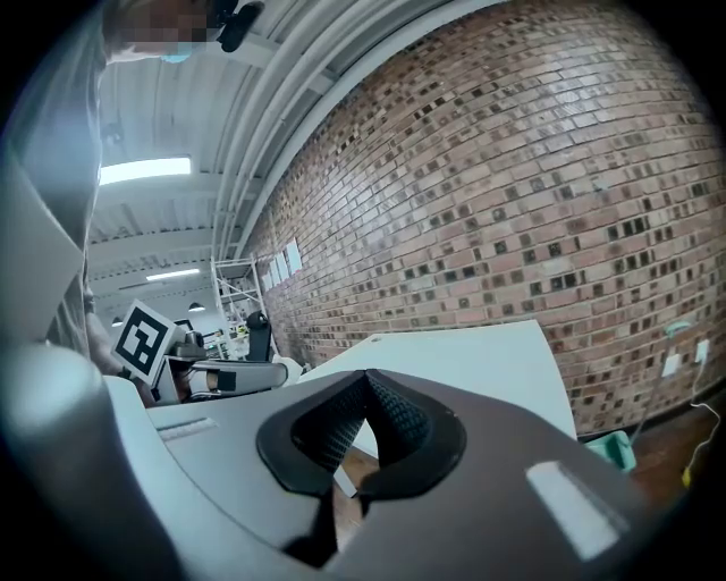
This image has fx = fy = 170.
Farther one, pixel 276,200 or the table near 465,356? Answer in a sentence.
For pixel 276,200 versus the table near 465,356, the deeper object is pixel 276,200.
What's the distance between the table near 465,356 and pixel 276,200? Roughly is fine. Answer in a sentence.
The real-world distance between the table near 465,356 and pixel 276,200 is approximately 2.2 m.
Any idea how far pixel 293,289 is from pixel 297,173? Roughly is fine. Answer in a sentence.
Measured point to point, pixel 293,289 and pixel 297,173 are 1.1 m apart.
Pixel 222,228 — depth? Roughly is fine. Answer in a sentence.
The distance from the camera to pixel 222,228 comes out to 2.5 m.
